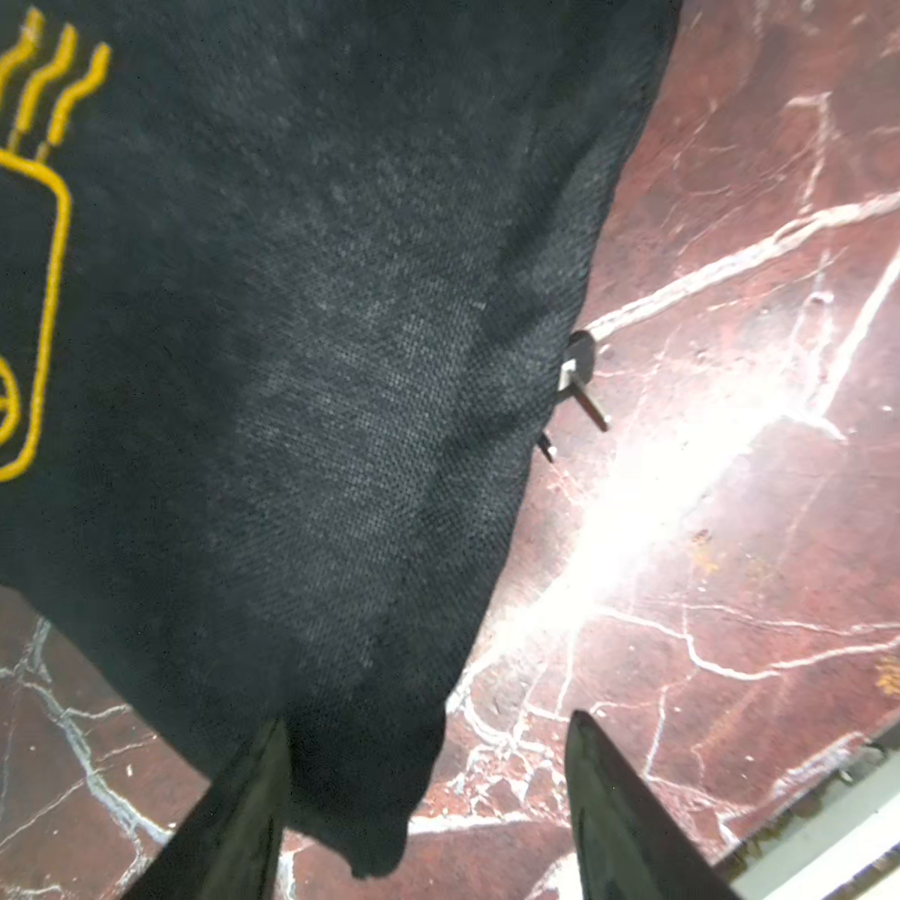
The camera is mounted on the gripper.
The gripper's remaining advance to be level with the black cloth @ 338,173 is 0.037 m.
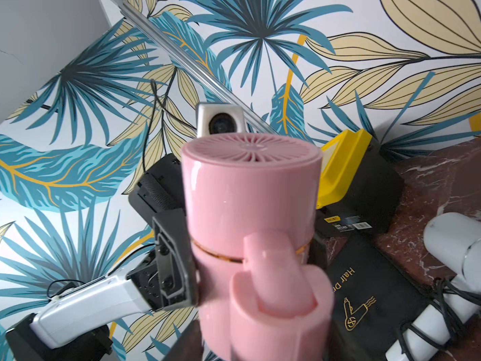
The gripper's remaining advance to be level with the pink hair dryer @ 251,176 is 0.014 m.
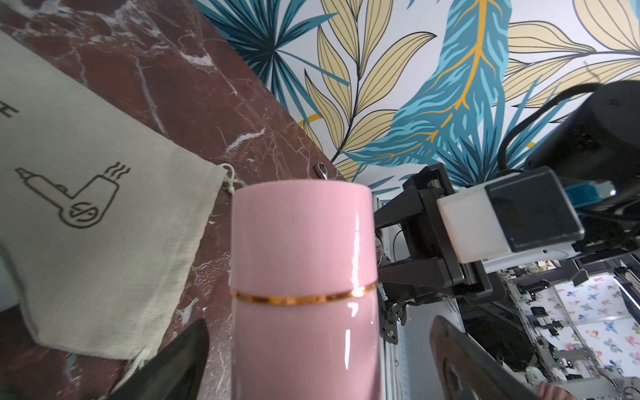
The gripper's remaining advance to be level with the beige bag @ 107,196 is 0.131 m.
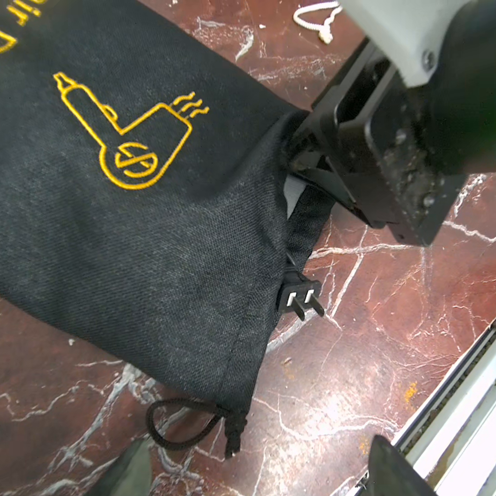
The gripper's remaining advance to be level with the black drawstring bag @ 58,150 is 0.104 m.
